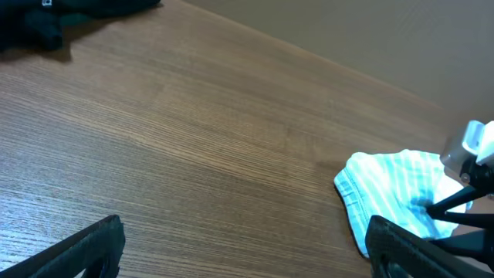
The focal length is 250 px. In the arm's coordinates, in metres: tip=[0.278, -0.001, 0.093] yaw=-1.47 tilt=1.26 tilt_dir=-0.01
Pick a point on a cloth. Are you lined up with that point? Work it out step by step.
Cloth: at (390, 184)
Where the gripper would land if lowered vertically: below the image
Error right in the image ≈ 0.187 m
Error up in the image ≈ 0.112 m
Image right, in the arm's axes = (cos(yaw), sin(yaw)) = (cos(-1.47), sin(-1.47)) = (0.101, -0.995)
Image up, in the arm's axes = (-sin(yaw), cos(yaw)) = (0.995, 0.101)
Move = error right · image right + error up · image up = 0.187 · (0.101, -0.995) + 0.112 · (0.995, 0.101) = (0.130, -0.175) m
New position = tip + move = (0.278, -0.001) + (0.130, -0.175) = (0.408, -0.176) m
Distance to move = √(0.130² + (-0.175)²) = 0.218 m
Lined up (within 0.02 m)? 0.218 ≥ 0.02, so no
